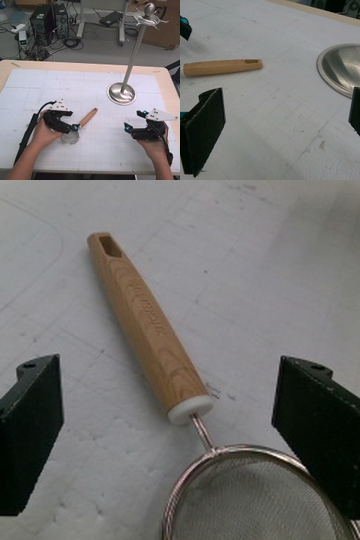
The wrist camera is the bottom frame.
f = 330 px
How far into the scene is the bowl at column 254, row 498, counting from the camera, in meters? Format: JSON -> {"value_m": 0.131}
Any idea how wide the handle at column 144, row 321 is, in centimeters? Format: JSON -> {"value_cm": 2.1}
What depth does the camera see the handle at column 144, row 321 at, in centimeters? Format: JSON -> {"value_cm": 15.1}
